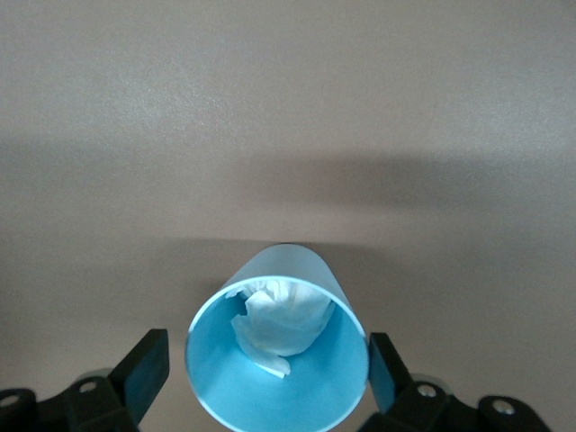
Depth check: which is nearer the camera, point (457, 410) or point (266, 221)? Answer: point (457, 410)
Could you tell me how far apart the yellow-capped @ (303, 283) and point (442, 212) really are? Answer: no yellow-capped in this image
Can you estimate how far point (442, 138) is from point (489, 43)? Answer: approximately 56mm
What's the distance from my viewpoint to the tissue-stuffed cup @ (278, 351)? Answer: approximately 192mm
